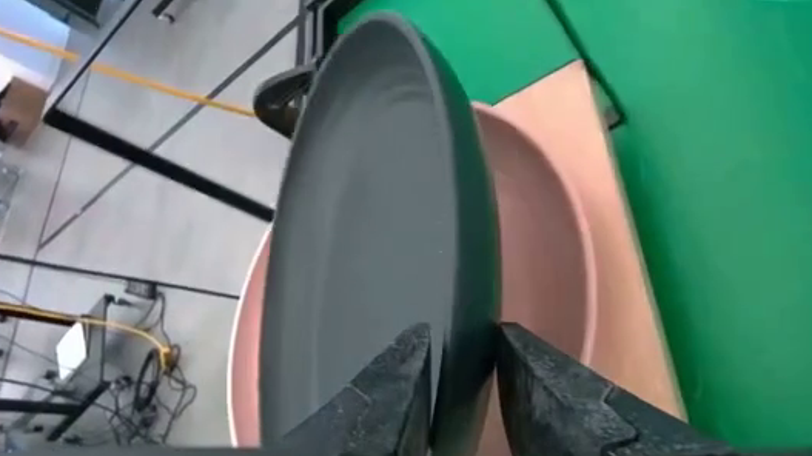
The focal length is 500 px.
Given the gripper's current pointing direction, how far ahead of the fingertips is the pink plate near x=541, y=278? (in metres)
0.073 metres
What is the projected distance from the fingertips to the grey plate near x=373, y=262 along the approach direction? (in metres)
0.082 metres
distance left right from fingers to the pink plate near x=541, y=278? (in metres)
0.033 metres right
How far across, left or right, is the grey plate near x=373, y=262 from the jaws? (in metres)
0.029 metres left
